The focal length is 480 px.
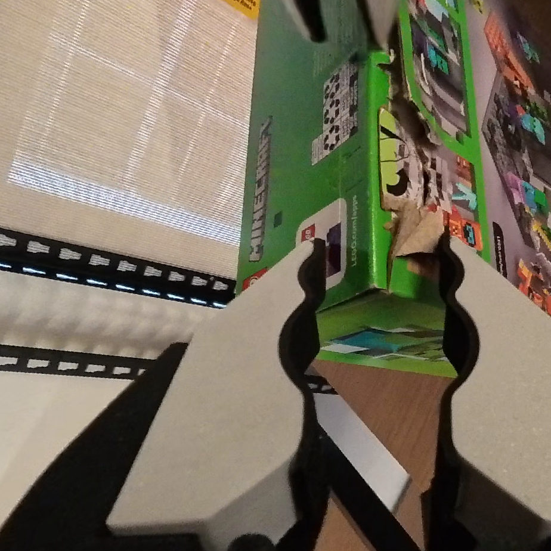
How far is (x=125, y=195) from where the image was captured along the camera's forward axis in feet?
2.041

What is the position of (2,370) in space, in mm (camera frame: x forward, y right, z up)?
(633, -294, -110)

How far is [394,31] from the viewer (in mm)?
164

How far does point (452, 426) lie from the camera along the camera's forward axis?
0.071m

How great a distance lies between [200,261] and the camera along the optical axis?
686mm

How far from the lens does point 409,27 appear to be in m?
0.170

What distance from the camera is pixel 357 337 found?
16.9cm

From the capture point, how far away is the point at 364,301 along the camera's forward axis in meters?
0.138

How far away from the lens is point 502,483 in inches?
2.39

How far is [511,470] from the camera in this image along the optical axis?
0.063 metres
